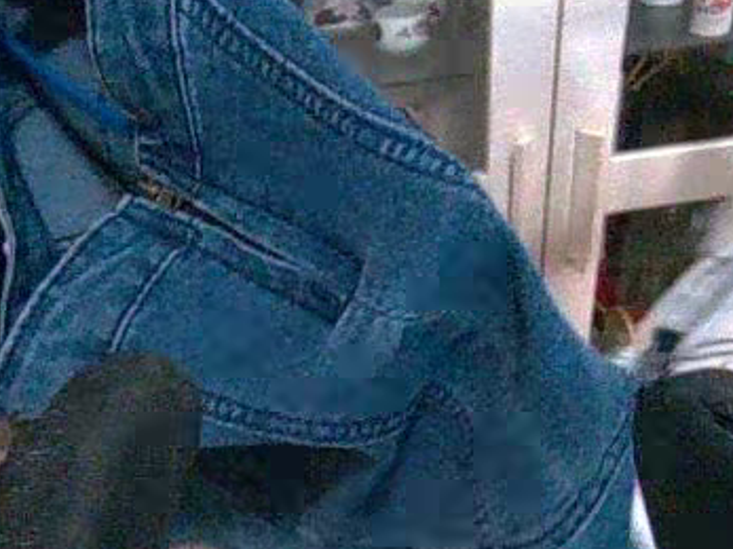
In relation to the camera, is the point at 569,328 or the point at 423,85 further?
the point at 423,85

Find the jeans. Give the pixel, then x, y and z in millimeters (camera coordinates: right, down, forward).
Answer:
[339,322], at (-8, 15, 265)

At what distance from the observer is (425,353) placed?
266mm

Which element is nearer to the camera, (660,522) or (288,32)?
(660,522)

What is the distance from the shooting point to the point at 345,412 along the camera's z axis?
271mm

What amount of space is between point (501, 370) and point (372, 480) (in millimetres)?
70

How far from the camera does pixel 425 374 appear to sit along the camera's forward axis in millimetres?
273

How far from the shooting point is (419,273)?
25.8 centimetres

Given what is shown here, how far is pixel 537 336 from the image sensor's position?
26.2 cm

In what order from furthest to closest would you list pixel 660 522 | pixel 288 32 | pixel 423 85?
pixel 423 85 → pixel 288 32 → pixel 660 522

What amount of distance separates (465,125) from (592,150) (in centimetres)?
12.2

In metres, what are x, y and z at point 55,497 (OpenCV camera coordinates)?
(-0.025, 0.018, 0.068)

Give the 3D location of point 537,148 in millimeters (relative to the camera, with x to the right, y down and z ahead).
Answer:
(160, -116, 826)

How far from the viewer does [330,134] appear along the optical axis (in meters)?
0.256

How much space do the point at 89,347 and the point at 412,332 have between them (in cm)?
10.2

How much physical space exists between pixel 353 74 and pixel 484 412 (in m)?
0.114

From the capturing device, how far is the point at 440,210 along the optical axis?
0.254 metres

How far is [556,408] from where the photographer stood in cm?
27.2
